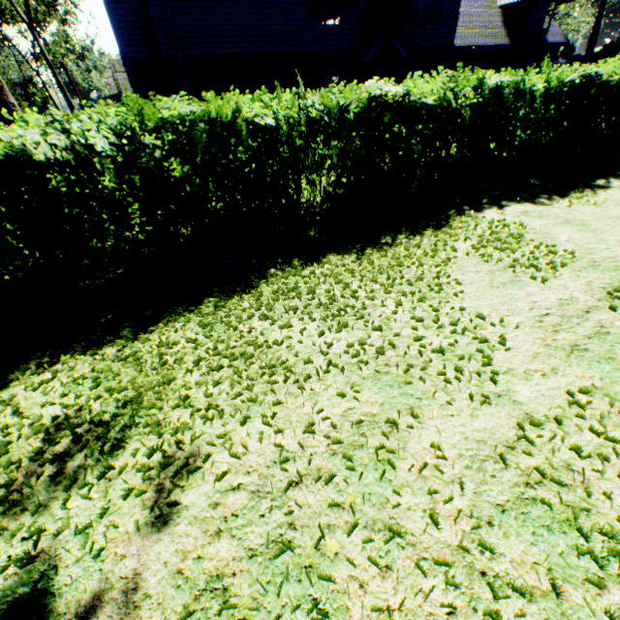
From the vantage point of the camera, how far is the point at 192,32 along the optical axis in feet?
38.4

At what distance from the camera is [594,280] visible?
4.34m

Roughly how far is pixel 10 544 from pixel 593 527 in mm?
4177

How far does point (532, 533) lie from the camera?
2072 millimetres

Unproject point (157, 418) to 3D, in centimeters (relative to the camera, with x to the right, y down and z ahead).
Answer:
(-150, 107, 305)

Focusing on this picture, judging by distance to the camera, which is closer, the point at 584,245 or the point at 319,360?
the point at 319,360

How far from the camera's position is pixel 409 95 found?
6.56 metres

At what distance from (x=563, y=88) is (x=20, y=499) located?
1365 centimetres

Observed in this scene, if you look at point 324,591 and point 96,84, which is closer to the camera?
point 324,591

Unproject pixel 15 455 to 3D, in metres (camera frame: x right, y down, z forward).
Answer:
(-2.81, 1.39, 2.96)

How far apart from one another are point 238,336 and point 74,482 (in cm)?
201

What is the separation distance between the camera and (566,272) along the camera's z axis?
14.9ft

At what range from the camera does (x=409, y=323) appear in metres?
3.91

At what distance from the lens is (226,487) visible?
249cm

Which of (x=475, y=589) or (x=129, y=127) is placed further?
(x=129, y=127)

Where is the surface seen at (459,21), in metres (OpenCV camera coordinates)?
(8.55, -16.46, 17.70)

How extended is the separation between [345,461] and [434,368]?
4.62 feet

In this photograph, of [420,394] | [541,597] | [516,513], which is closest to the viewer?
[541,597]

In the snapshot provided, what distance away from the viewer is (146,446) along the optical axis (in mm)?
2881

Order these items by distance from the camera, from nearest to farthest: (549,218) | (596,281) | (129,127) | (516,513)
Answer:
(516,513) → (596,281) → (129,127) → (549,218)

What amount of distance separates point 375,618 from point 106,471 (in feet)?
7.74

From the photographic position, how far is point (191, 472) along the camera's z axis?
8.54 feet

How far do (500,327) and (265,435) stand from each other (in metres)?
2.98
